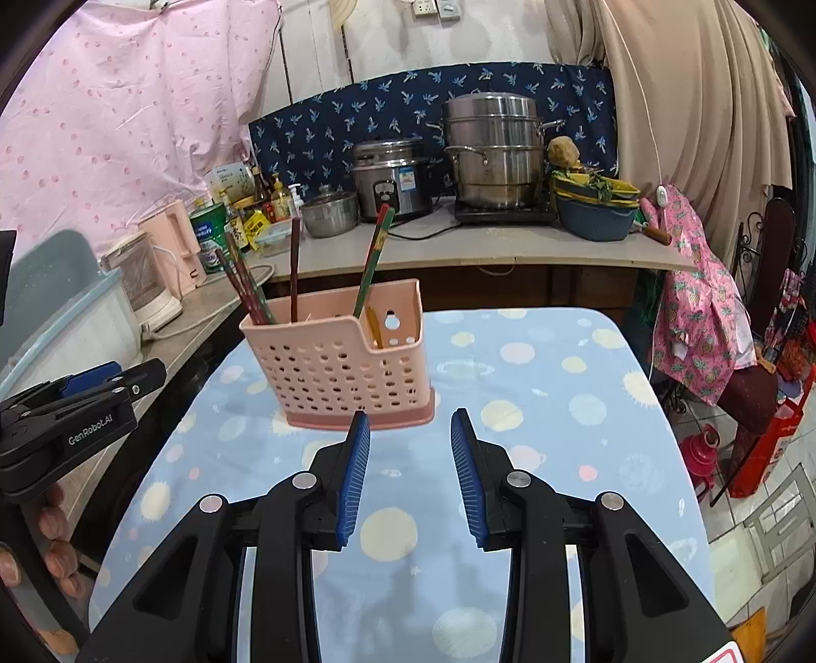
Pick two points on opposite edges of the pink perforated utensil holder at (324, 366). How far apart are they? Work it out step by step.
Real size ≈ 15.8 cm
Edges: (327, 290), (346, 428)
Size in the image = √((346 − 327)² + (428 − 290)²) = 139 px
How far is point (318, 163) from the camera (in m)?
1.107
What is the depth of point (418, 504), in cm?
26.8
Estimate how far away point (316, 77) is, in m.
0.929
